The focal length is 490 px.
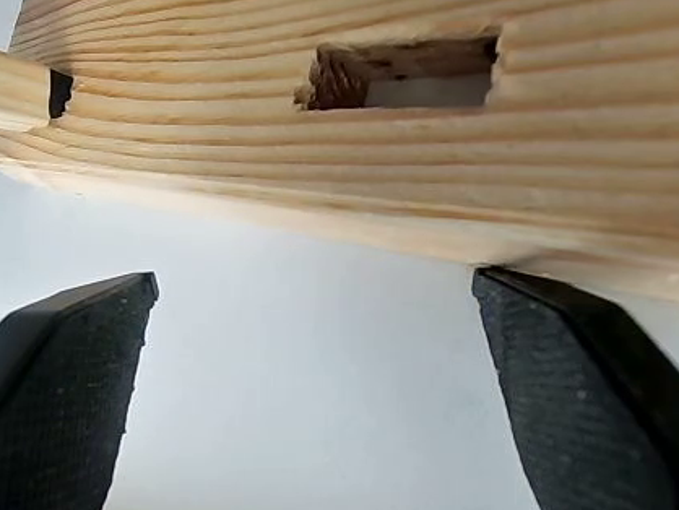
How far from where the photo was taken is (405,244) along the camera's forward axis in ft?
0.337

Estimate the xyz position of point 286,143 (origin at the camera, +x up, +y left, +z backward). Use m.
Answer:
(0.023, 0.011, -0.103)

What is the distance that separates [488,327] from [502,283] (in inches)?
0.43

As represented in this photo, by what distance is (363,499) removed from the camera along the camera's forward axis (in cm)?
10.3

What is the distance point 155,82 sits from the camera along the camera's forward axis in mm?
133

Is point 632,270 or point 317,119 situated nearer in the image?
point 632,270

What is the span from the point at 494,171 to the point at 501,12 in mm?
28

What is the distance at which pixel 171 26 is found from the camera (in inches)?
5.30

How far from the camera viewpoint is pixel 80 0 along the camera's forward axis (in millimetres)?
169

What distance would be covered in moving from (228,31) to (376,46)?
0.044m

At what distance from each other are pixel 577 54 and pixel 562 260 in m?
0.031

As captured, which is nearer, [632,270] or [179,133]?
[632,270]

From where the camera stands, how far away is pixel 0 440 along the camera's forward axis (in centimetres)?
5.2

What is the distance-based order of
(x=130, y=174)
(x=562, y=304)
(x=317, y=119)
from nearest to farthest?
(x=562, y=304)
(x=317, y=119)
(x=130, y=174)

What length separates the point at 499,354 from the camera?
89mm

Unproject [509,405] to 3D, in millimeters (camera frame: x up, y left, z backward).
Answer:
(-25, -28, -86)

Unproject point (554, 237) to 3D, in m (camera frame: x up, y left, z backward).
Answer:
(0.003, -0.032, -0.077)

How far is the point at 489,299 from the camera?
0.303 feet

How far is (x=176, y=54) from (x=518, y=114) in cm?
9.4

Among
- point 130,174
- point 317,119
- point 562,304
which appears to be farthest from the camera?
point 130,174

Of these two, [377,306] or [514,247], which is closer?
[514,247]

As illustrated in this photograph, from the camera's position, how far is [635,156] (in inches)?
2.83
